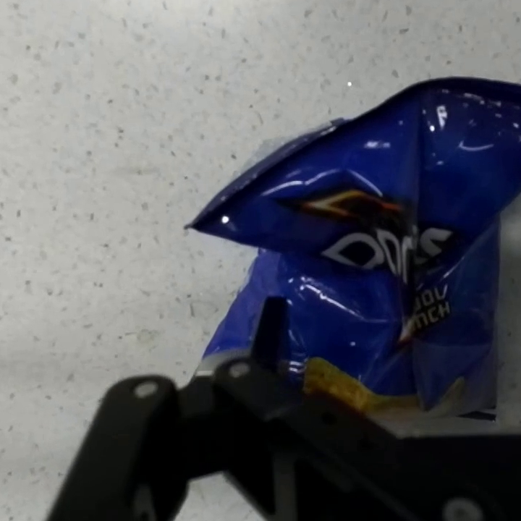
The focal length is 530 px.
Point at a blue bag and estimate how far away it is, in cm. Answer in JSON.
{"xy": [363, 289], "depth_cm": 16.6}
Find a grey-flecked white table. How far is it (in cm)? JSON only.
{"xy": [45, 217], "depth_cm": 21.5}
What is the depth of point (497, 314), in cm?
23.1
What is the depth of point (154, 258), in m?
0.220
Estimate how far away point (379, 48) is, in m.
0.202
